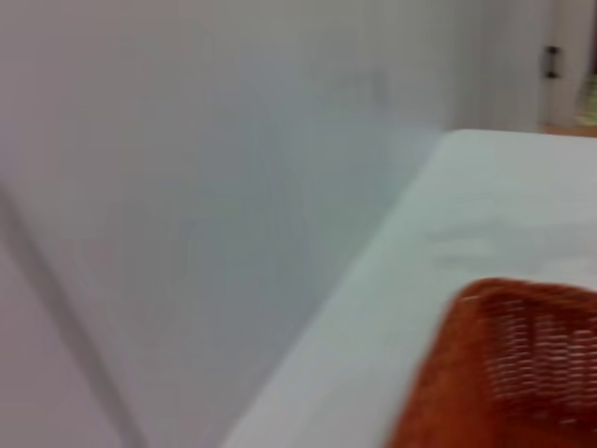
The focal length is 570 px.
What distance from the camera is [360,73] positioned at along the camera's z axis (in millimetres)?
566

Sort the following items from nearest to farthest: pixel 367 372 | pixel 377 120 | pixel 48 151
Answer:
pixel 48 151 < pixel 367 372 < pixel 377 120

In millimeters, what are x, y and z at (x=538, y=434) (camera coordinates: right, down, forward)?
(157, 132, 365)

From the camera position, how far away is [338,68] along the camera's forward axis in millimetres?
521

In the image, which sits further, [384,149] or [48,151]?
[384,149]

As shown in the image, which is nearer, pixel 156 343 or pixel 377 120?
pixel 156 343

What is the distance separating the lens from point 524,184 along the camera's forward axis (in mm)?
617

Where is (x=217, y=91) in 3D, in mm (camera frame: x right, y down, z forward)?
(-50, -90, 382)

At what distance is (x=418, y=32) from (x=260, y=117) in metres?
0.340

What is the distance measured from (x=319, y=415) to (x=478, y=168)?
0.374 meters

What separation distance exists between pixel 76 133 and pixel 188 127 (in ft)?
0.277

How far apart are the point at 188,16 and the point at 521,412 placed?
1.086 ft

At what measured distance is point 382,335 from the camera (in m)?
0.469

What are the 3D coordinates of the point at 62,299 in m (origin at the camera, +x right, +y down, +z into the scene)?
(-0.121, 0.038, 0.301)

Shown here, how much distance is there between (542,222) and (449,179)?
0.402 feet

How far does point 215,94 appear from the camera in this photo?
1.252 feet

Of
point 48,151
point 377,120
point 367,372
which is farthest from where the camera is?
point 377,120

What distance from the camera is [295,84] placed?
0.462 meters

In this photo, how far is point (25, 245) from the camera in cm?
28.4

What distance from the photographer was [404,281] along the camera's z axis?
1.703 feet

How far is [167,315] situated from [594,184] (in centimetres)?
46.6

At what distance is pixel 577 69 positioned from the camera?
1470 millimetres

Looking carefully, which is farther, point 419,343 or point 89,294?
point 419,343
